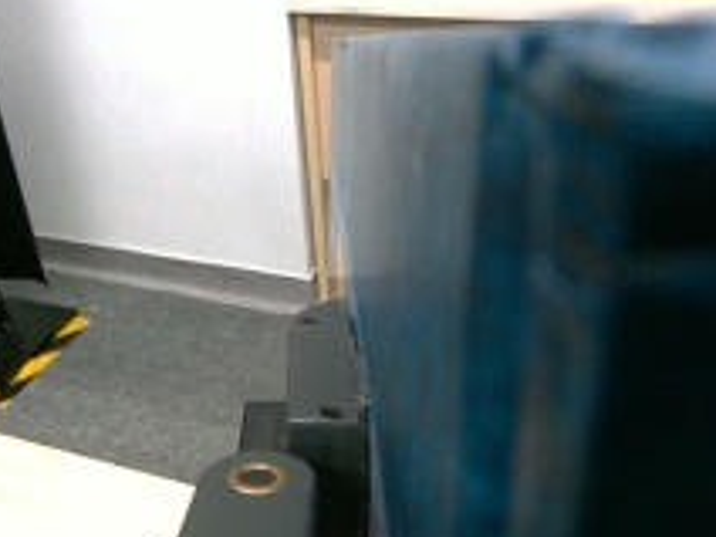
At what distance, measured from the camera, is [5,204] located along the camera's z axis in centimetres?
149.6

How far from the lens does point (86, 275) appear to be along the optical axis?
1885mm

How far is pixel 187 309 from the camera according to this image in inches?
68.73

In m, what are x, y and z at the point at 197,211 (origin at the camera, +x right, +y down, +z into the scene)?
(-0.377, -0.133, 1.709)

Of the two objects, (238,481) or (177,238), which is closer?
(238,481)

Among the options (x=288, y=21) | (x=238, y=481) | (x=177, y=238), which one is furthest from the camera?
(x=177, y=238)

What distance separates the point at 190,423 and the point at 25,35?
0.925 metres

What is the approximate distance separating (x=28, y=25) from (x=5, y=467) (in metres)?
1.303

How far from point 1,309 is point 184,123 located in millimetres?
607

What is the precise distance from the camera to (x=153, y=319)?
171.6 centimetres

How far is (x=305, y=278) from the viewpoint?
1720 millimetres

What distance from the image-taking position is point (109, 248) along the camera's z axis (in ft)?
6.078

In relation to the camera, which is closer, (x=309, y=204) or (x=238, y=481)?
(x=238, y=481)

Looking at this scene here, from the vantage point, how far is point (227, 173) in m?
1.626

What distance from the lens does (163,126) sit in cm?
161.0

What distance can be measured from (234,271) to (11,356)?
545 millimetres

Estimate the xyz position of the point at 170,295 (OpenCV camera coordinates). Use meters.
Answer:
(-0.467, 0.068, 1.794)
